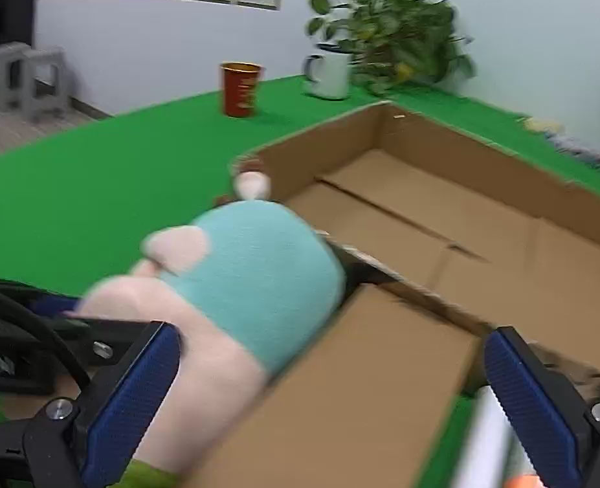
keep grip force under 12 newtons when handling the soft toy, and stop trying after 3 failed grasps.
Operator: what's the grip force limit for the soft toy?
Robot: the grip force should stay under 12 newtons.
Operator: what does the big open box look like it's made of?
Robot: brown cardboard
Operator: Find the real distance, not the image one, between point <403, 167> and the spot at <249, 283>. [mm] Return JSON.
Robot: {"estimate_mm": 415}
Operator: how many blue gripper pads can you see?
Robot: there are two blue gripper pads.
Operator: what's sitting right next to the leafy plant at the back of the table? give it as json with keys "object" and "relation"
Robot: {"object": "white mug", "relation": "next to"}
